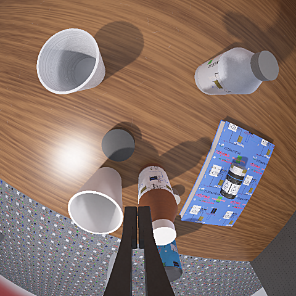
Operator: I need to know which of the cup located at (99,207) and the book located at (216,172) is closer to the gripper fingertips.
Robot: the cup
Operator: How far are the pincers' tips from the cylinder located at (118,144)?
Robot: 17.6 cm
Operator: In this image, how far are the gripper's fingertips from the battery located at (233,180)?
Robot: 23.3 cm
